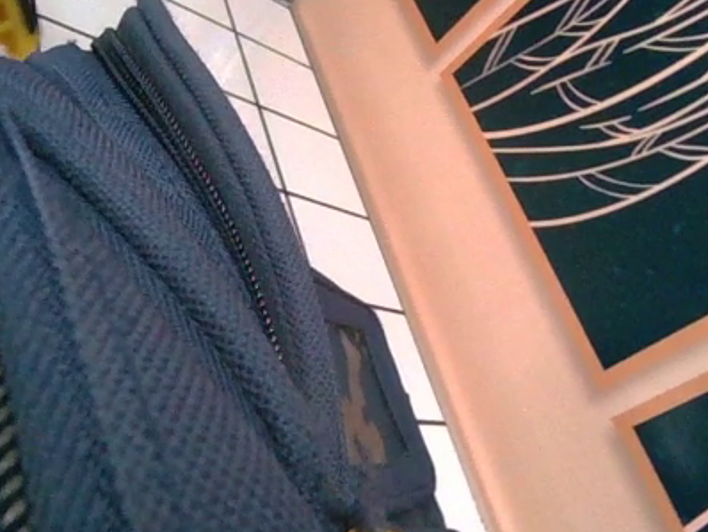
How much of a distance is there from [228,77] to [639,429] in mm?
428

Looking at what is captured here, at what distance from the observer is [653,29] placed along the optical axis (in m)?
0.54

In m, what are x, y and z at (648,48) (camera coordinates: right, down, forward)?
(0.213, -0.157, 0.538)

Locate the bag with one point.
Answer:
(121, 337)

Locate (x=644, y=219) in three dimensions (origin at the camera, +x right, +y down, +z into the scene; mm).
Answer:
(204, -32, 513)

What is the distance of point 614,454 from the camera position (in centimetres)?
49.2

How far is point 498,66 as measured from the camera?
626 millimetres

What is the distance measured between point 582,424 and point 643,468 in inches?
1.98

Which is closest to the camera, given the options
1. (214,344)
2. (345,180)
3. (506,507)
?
(214,344)

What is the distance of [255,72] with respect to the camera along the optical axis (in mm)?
654

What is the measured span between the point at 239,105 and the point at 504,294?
271 millimetres

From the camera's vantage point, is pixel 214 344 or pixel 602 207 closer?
pixel 214 344

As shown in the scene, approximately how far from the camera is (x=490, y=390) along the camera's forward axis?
566mm

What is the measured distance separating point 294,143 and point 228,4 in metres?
0.18

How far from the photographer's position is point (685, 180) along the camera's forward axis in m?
0.50

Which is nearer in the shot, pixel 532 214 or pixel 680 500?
pixel 680 500

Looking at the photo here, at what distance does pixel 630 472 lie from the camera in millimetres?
482

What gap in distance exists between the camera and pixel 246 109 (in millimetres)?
603
